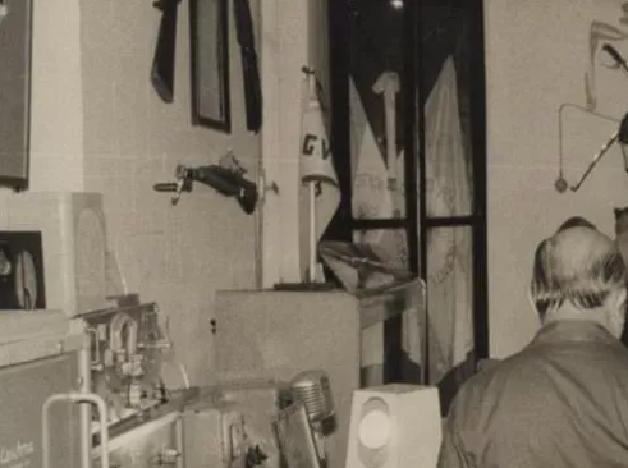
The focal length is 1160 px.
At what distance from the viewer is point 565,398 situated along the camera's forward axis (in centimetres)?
188

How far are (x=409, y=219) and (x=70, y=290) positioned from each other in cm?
255

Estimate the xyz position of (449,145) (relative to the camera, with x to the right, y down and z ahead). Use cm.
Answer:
(54, -36, 465)

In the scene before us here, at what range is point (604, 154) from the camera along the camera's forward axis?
488 centimetres

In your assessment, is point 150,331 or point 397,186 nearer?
point 150,331

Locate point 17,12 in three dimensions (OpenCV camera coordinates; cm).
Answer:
(-56, -42, 229)

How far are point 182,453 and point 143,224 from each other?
0.64 m

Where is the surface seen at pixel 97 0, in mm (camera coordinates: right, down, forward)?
(-449, -487, 2495)

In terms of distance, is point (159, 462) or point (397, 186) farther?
point (397, 186)

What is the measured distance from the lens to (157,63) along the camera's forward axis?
284cm

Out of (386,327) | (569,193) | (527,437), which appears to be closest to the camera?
(527,437)

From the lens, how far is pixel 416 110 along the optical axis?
14.7 feet

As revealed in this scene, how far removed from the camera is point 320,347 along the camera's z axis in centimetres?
312

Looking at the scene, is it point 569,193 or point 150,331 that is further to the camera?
point 569,193

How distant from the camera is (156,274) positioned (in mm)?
2856

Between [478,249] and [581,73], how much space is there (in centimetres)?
91

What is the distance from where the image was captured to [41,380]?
1.46 m

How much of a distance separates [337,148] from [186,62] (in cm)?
129

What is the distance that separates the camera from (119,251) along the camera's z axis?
2.63m

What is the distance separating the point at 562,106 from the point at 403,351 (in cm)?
141

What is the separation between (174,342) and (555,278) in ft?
4.23

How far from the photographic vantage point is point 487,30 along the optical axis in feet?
16.2

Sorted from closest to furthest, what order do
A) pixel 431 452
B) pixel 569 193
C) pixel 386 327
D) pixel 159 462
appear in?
pixel 159 462 < pixel 431 452 < pixel 386 327 < pixel 569 193
